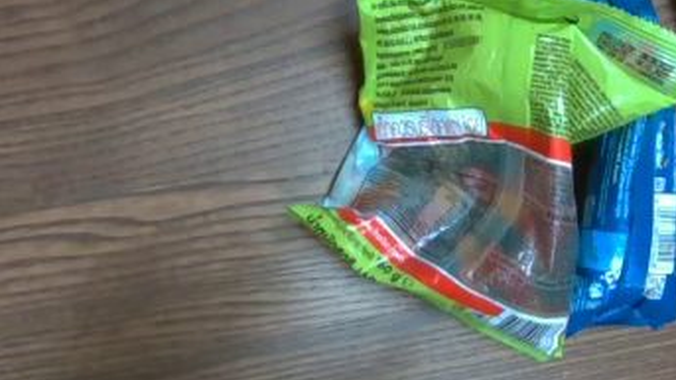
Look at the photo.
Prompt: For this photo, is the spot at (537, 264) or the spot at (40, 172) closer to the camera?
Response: The spot at (537, 264)

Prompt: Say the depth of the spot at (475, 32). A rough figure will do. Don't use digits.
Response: Twenty-five centimetres

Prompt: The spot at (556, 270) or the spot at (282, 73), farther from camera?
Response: The spot at (282, 73)

